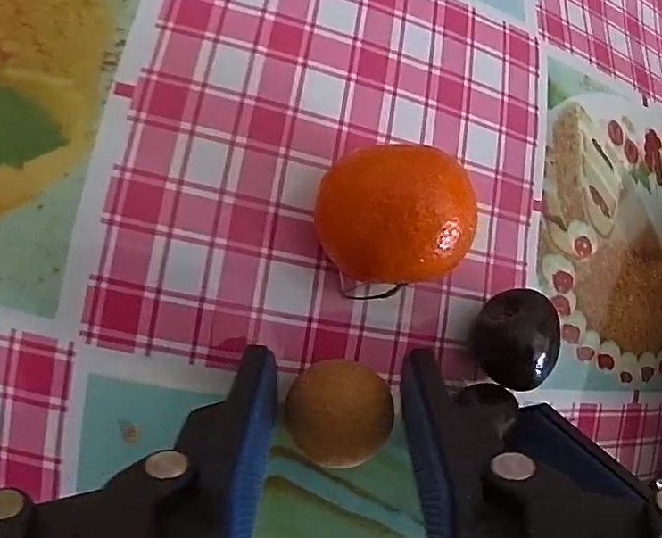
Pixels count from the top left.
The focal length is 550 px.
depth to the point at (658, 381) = 0.183 m
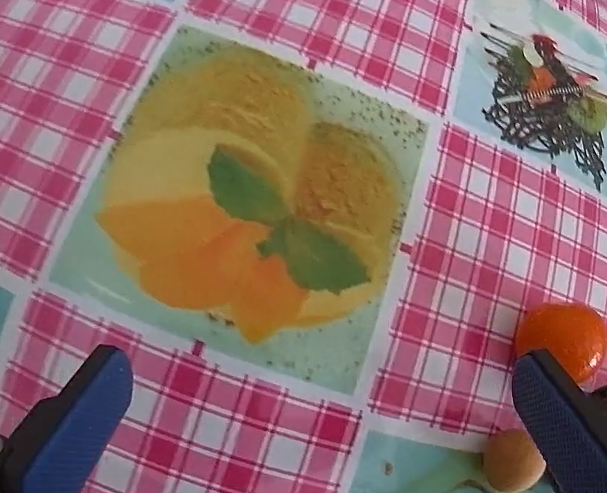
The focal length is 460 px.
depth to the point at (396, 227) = 0.169 m
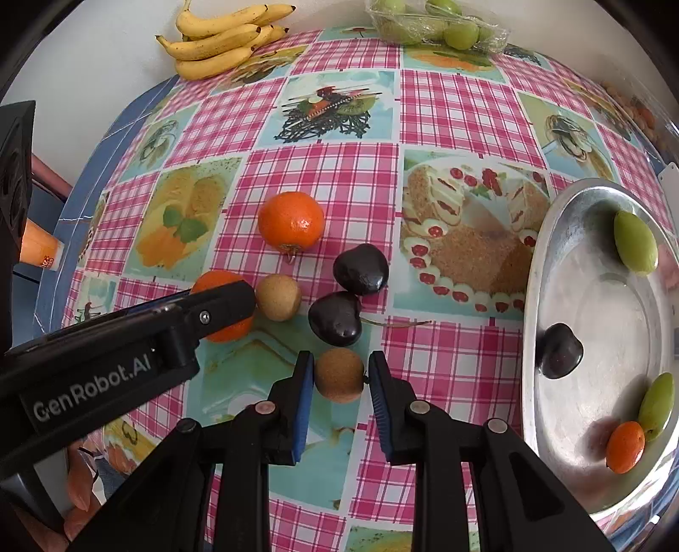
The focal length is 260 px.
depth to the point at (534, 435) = 0.077 m
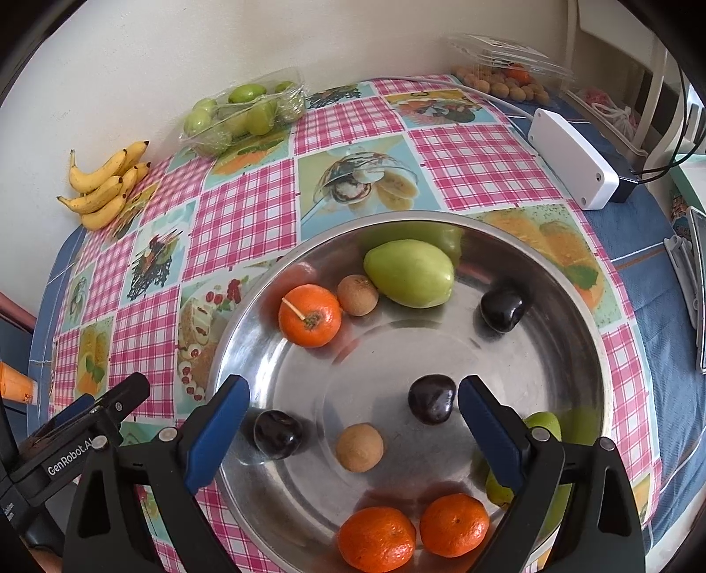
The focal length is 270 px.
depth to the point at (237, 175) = 0.264 m
